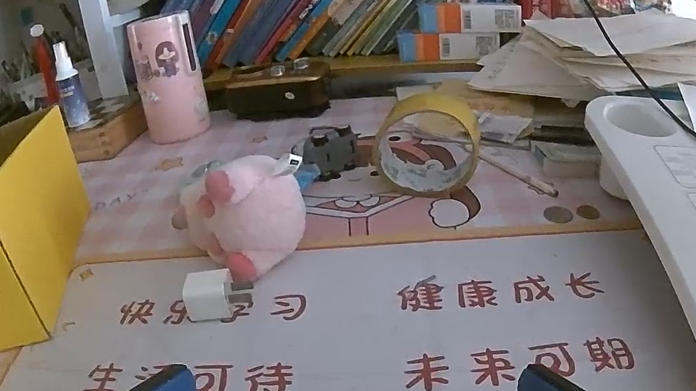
the pink plush toy - width (centimeters):
8.5
far object the tape roll vs the white charger plug:
tape roll
lens-to-desk mat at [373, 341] distance (centimeters):
29.4
